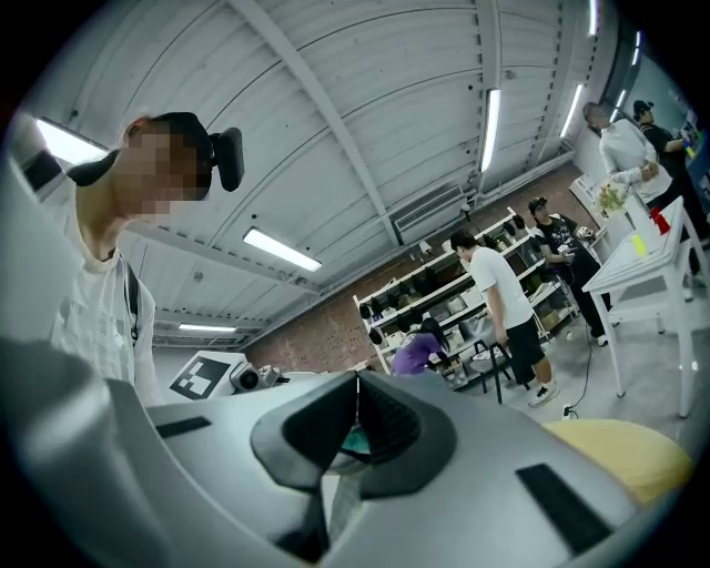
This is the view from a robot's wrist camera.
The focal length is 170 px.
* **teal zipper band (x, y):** not found
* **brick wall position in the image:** (x=321, y=334)
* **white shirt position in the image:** (x=505, y=294)
